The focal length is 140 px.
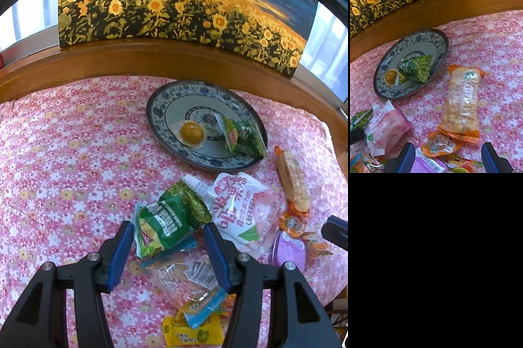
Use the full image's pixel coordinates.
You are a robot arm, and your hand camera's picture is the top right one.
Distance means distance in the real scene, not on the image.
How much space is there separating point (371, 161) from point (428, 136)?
96 millimetres

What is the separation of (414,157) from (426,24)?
27.7 cm

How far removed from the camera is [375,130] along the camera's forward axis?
0.580ft

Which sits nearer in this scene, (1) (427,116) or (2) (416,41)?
(1) (427,116)

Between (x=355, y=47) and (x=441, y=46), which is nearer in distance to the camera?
(x=441, y=46)

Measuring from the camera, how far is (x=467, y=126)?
149 millimetres

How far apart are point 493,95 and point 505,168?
0.380 feet

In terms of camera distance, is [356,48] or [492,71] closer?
[492,71]

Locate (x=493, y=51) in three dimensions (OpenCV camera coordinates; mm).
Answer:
(91, -60, 216)

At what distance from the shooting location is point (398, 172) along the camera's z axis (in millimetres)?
73

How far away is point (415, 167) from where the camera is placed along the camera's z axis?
0.15 m

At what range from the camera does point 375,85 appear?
281 millimetres

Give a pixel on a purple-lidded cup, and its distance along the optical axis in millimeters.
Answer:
[426, 172], 137 millimeters

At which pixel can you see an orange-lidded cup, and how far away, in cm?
[440, 144], 15.2 cm

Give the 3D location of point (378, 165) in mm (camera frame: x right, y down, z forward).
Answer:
(-85, 107, 168)

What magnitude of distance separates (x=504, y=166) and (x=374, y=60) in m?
0.37

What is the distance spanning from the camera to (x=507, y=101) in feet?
0.52

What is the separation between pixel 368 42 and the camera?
354mm

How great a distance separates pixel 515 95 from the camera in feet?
0.51
